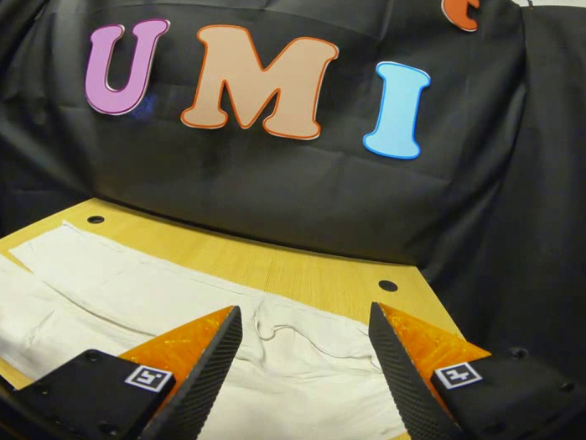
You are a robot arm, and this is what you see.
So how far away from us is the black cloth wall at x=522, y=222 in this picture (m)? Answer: 0.575
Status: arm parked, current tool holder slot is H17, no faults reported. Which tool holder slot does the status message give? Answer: H17
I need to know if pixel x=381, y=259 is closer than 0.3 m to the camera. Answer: No.
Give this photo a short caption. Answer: Gripper over white cloth on a table
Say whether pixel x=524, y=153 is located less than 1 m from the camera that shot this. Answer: Yes.
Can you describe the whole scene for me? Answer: A gripper with two dark, ridged fingers and orange parts reaches over a light wooden table with white fabric spread on it. Behind the table hangs a black cloth decorated with large colourful letters.
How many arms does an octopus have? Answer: An octopus has eight arms.
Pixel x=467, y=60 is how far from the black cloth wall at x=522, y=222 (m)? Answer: 0.577
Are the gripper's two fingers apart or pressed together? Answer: Apart
